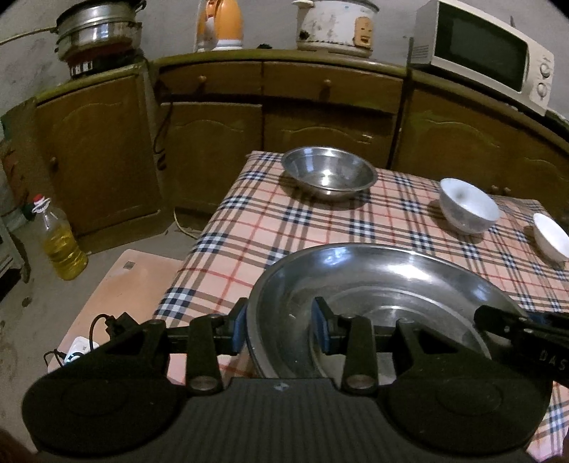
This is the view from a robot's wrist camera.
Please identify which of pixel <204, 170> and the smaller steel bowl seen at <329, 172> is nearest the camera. the smaller steel bowl seen at <329, 172>
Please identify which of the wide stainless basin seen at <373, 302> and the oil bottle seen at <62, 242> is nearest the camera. the wide stainless basin
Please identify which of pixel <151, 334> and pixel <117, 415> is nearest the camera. pixel <117, 415>
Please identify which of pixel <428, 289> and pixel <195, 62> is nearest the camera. pixel <428, 289>
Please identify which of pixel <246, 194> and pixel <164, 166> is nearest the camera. pixel <246, 194>
